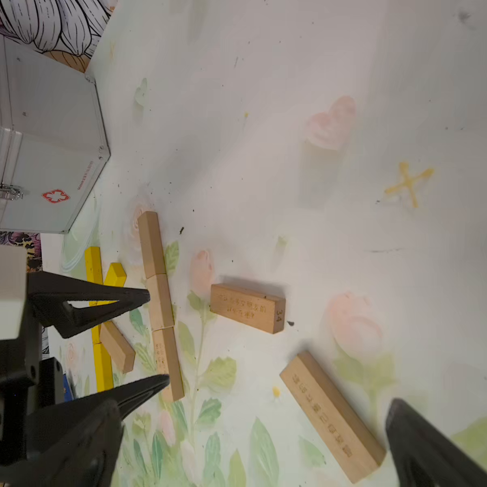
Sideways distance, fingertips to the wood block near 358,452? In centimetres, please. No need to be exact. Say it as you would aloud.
right six centimetres

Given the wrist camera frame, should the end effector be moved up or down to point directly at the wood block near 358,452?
down

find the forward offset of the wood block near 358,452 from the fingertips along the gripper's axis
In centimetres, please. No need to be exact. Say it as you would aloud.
four centimetres

